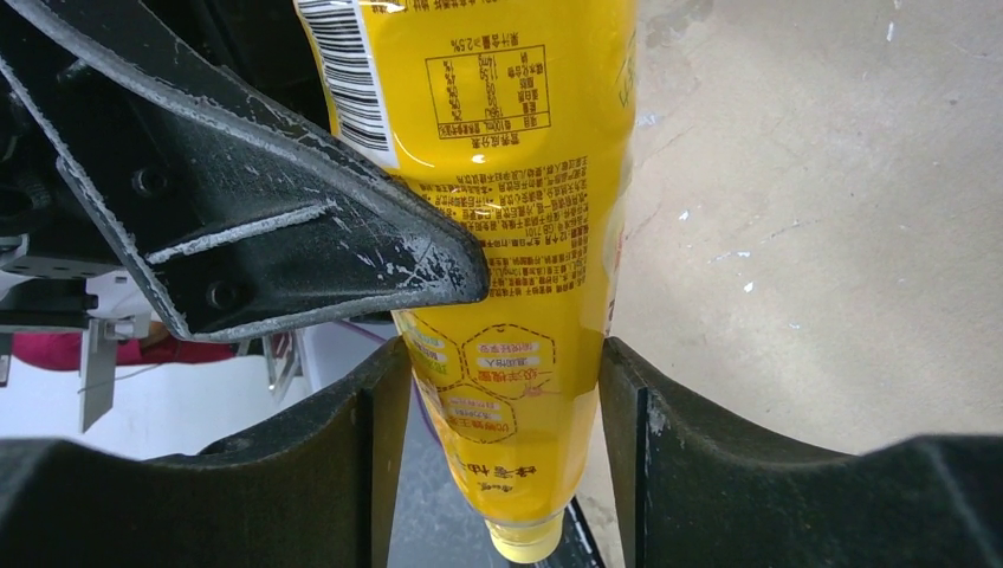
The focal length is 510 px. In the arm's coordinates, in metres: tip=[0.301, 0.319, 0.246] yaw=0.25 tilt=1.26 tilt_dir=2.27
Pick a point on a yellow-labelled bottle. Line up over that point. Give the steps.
Yellow-labelled bottle: at (481, 85)
Going straight down, the gripper lands at: (833, 350)
Offset right in the picture ≈ 0.052 m, after correcting for the viewing angle (in raw pixels, the point is left of the landing spot)
Offset up in the picture ≈ 0.042 m
Picture right, in the arm's axes = (cos(yaw), sin(yaw)) = (cos(0.25), sin(0.25)) = (0.969, 0.247)
Picture up, in the arm's axes = (-sin(yaw), cos(yaw)) = (-0.247, 0.969)
Move = offset right × picture right + offset up × picture up = 0.052 × (0.969, 0.247) + 0.042 × (-0.247, 0.969) = (0.040, 0.054) m
Target = tip + move = (0.301, 0.319) + (0.040, 0.054) = (0.341, 0.373) m
Length of the move = √(0.040² + 0.054²) = 0.067 m
Lined up before moving (within 0.02 m)? 0.067 ≥ 0.02, so no
